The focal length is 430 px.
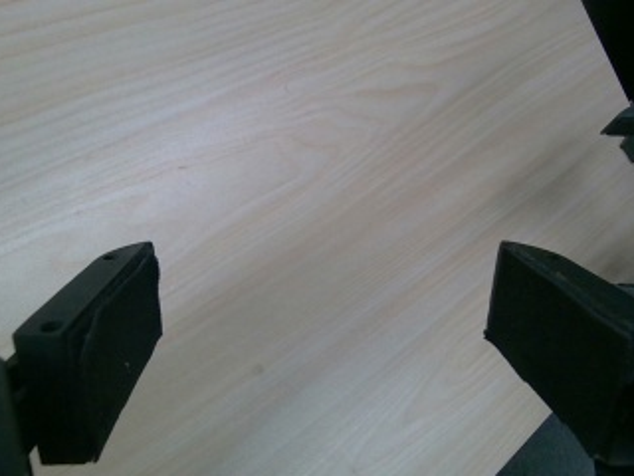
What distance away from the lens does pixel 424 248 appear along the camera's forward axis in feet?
0.926

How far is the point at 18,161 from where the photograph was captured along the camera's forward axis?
0.189 meters

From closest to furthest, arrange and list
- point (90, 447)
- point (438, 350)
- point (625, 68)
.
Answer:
point (90, 447) → point (438, 350) → point (625, 68)

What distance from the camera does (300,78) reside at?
0.256 m

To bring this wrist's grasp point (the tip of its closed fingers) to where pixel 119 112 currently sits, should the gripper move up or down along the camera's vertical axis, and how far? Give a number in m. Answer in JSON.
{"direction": "up", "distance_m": 0.072}

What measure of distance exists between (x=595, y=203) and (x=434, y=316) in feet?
0.597

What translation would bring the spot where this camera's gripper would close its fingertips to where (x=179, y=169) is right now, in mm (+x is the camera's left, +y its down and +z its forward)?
(73, -43, 107)

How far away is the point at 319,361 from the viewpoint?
24.4 centimetres

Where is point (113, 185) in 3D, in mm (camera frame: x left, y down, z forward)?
(101, -26, 206)

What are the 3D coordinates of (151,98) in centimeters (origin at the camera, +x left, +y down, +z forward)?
(8.7, -7.3, 21.8)

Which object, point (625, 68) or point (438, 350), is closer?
point (438, 350)

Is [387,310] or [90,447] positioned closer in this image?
[90,447]

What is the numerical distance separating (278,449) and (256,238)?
0.113 meters

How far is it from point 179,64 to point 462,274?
0.217 metres

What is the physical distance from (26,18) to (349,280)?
215 mm

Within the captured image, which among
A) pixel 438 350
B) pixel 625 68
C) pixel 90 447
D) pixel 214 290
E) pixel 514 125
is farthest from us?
pixel 625 68

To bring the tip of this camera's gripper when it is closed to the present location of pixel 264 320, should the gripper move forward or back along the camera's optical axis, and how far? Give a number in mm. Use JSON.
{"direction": "forward", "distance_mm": 118}

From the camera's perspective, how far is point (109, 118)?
0.208 m

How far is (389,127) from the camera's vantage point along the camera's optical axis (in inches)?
11.03

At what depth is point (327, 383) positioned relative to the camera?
0.244m

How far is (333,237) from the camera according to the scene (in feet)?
0.837

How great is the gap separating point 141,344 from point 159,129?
0.160m

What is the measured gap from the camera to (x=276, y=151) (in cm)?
24.5

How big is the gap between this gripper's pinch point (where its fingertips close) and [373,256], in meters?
0.155

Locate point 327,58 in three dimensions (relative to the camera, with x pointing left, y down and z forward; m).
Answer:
(-0.006, -0.110, 0.266)

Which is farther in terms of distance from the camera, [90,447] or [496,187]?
[496,187]
